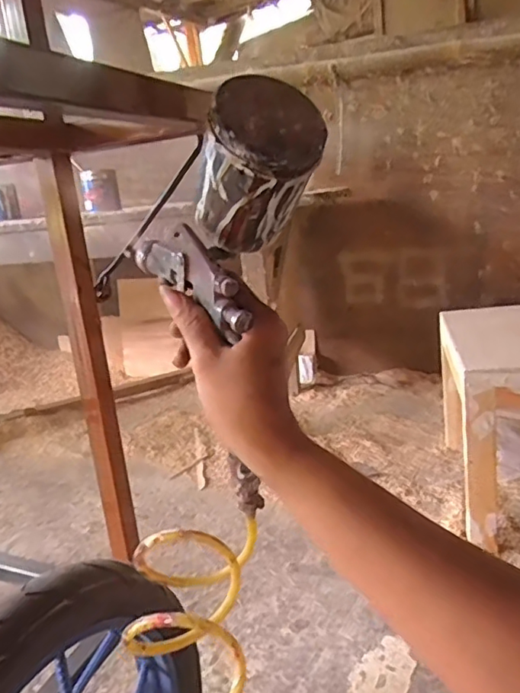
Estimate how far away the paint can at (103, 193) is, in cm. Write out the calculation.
Opposite edges: (100, 169), (100, 212)
Physical span ~ 14.0 cm
Span in pixels = 212 - 169 = 43 px
Focal length ~ 550 px
Distance = focal length * physical span / span in pixels = 550 * 14.0 / 43 = 179.1 cm
